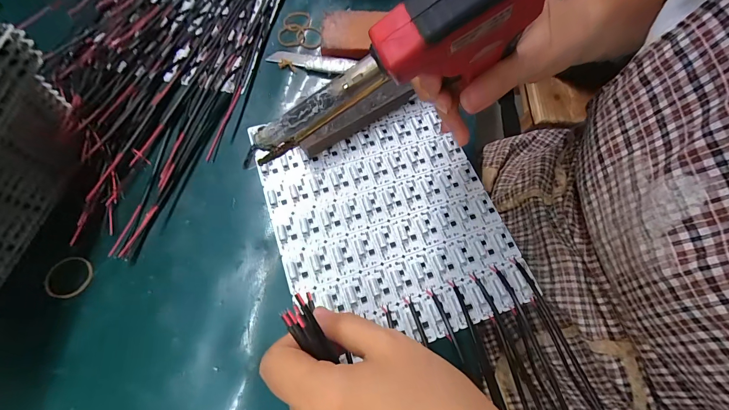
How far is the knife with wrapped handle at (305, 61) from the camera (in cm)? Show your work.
Edge pixels: (266, 58), (350, 68)
Physical span ≈ 9.6 cm
Apparent span = sqrt((350 - 266)^2 + (68 - 58)^2) = 85 px
Focal length ≈ 320 px
Distance from the camera = focal length * physical span / apparent span = 320 * 9.6 / 85 = 36.1 cm
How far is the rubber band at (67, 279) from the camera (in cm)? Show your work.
Edge pixels: (45, 277), (93, 277)
Physical span ≈ 3.9 cm
Apparent span = 93 - 45 = 48 px
Distance from the camera = focal length * physical span / apparent span = 320 * 3.9 / 48 = 26.0 cm
